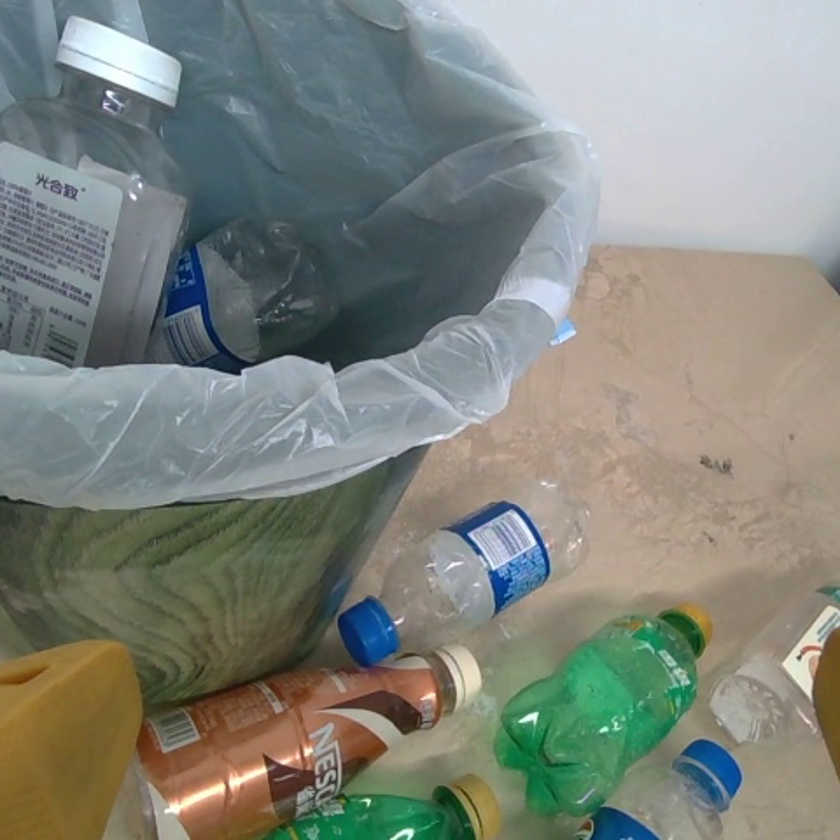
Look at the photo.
Input: From the camera's view, which side of the white cap at <91, 48>, left or right, is farther from the gripper?
Output: left
Input: Would nudging the white cap at <91, 48> a little to the left in the camera's view make the gap between the white cap at <91, 48> and the gripper smaller or larger?
Output: larger
